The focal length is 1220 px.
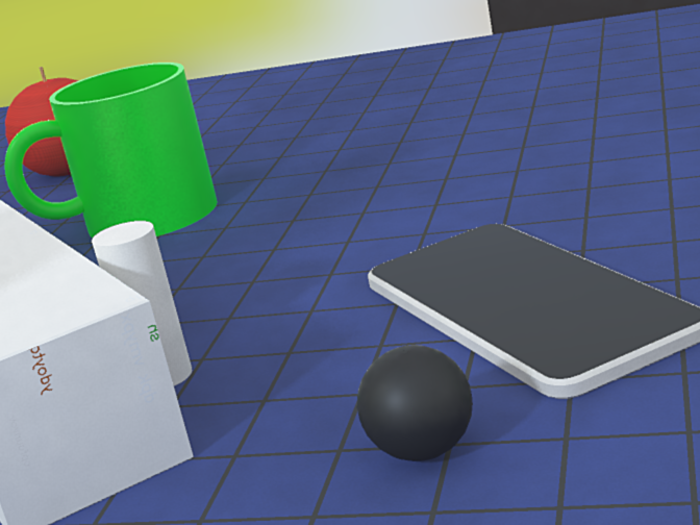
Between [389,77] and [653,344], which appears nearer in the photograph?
[653,344]

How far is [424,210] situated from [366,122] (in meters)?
0.196

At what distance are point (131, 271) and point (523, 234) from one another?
0.188m

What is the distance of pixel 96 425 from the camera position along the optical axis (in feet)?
1.418

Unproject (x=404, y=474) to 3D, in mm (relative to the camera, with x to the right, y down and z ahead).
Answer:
(19, 73, 419)

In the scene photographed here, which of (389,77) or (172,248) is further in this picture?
(389,77)

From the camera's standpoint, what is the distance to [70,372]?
1.386 feet

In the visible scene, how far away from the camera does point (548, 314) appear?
1.615ft

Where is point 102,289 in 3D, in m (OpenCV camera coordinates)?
(-0.091, 0.010, 0.450)

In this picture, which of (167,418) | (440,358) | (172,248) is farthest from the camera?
(172,248)

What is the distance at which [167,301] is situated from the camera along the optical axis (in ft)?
1.667

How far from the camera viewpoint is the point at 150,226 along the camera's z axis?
1.650ft

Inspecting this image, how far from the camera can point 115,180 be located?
0.687 meters

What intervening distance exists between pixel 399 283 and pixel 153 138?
20.4cm

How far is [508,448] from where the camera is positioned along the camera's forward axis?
42.1cm

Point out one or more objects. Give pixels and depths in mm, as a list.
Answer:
- mug (123, 151): 680 mm
- box (27, 361): 413 mm
- ball (415, 403): 402 mm
- phone (540, 308): 498 mm

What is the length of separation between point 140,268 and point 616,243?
8.64 inches

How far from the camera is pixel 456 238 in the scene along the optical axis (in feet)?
1.924
